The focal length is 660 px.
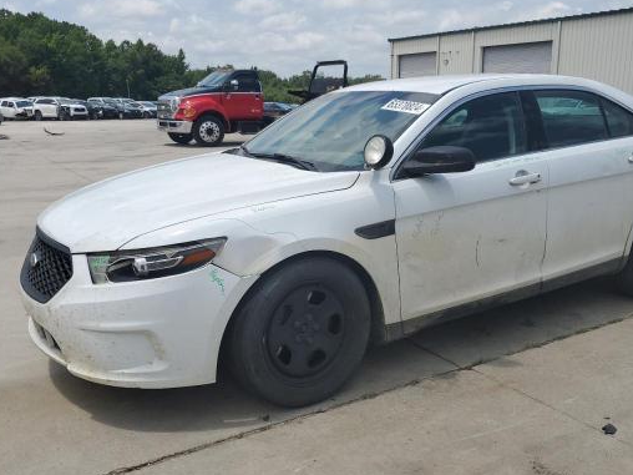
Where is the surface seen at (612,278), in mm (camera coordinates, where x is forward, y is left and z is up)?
(4782, -2191, -304)

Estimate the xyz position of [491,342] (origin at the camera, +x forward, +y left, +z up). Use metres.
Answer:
(4.01, -1.08, -0.64)

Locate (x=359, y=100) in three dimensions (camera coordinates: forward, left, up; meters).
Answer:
(4.11, -0.27, 0.86)

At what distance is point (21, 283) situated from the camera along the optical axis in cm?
346

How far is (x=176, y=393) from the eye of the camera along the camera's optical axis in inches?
136

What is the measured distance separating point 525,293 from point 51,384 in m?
2.74

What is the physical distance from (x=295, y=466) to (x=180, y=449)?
54 cm

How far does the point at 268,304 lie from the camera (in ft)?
9.79

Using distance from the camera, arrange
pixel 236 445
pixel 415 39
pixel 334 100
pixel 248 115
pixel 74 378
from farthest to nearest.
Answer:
pixel 415 39
pixel 248 115
pixel 334 100
pixel 74 378
pixel 236 445

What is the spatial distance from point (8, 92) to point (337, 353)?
7998 centimetres

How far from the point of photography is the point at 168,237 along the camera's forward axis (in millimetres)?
2853

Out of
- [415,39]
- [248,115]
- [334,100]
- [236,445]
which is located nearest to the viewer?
[236,445]

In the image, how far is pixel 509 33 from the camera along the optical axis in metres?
36.9

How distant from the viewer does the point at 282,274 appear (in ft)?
9.93

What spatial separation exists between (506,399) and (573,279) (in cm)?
126

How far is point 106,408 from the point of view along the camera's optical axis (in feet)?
10.8

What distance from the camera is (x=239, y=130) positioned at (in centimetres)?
1862

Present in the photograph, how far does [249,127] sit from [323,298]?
15763 mm

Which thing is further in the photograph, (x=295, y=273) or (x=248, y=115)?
(x=248, y=115)

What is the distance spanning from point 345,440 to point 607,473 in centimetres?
109

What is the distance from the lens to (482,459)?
9.00ft

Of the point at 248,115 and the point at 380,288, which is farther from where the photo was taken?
the point at 248,115
